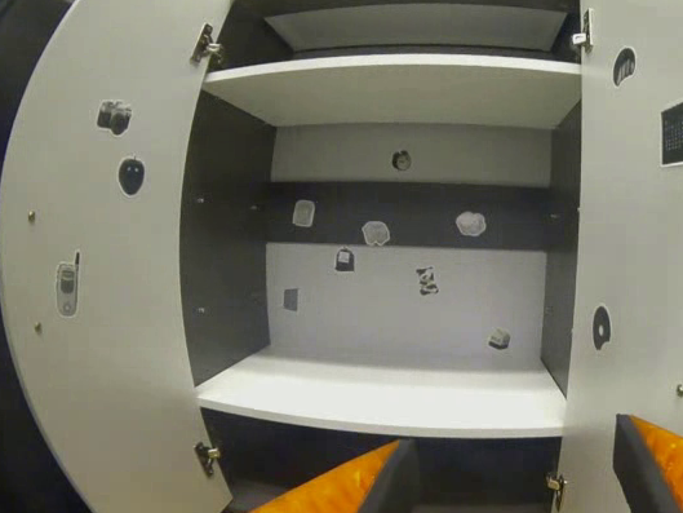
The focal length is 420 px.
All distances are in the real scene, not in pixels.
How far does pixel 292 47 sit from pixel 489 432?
751 mm

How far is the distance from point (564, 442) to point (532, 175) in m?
0.463

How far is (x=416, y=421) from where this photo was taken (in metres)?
0.411

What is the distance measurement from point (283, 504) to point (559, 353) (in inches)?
18.93

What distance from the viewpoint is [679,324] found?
159mm

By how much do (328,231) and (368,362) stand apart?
9.76 inches

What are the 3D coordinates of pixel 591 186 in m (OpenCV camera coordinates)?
(0.223, -0.076, 0.319)

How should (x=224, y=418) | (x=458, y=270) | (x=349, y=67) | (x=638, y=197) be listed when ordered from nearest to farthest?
(x=638, y=197) < (x=349, y=67) < (x=224, y=418) < (x=458, y=270)

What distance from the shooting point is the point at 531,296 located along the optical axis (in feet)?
2.005

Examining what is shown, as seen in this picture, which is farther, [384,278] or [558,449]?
[384,278]

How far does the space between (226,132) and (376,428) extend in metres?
0.466

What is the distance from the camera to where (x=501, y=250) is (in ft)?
2.038

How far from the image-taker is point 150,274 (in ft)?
1.321

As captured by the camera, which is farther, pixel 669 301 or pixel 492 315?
pixel 492 315

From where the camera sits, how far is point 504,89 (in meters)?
0.429

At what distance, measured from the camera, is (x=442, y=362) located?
24.72 inches

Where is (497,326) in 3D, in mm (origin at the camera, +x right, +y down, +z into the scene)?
(250, 131, 629)

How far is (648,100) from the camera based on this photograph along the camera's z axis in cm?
19.8

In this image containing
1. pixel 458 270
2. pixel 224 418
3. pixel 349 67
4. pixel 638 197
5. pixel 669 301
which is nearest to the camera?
pixel 669 301

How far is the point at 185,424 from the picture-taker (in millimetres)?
433

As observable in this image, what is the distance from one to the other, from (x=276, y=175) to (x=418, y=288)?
0.332 metres

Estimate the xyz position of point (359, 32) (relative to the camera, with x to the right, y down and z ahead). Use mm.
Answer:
(-7, -415, 604)

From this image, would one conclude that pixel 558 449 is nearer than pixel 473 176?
Yes
